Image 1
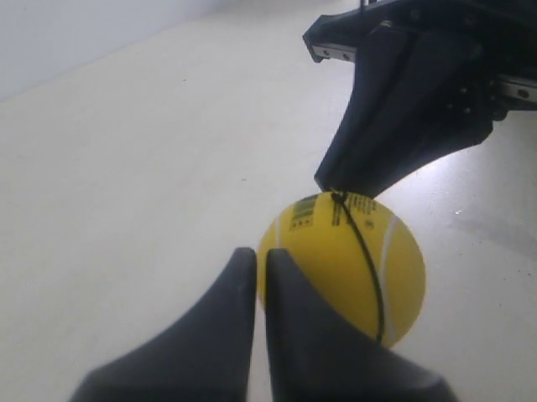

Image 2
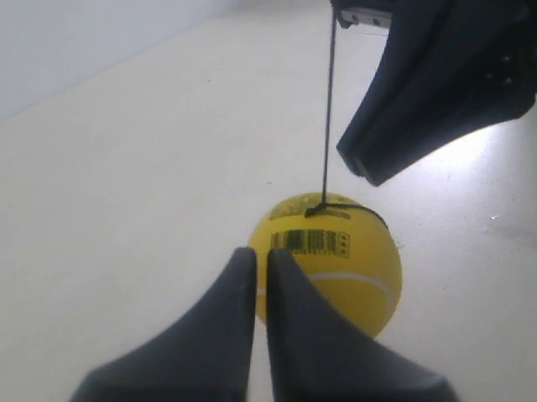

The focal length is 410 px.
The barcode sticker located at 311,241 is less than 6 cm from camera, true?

no

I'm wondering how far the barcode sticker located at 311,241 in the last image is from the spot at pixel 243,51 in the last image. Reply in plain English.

Going straight from the spot at pixel 243,51 in the last image to the barcode sticker located at 311,241 in the last image covers 62.4 cm.

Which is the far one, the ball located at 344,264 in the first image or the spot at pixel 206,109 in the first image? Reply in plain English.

Given the ball located at 344,264 in the first image and the spot at pixel 206,109 in the first image, the farther one from the lens is the spot at pixel 206,109 in the first image.

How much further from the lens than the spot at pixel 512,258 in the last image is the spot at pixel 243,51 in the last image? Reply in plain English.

The spot at pixel 243,51 in the last image sits deeper in the scene than the spot at pixel 512,258 in the last image, by 40.9 cm.

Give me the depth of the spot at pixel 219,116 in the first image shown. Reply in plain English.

The camera is separated from the spot at pixel 219,116 in the first image shown by 50.1 cm.

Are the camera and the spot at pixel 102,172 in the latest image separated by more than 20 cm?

yes

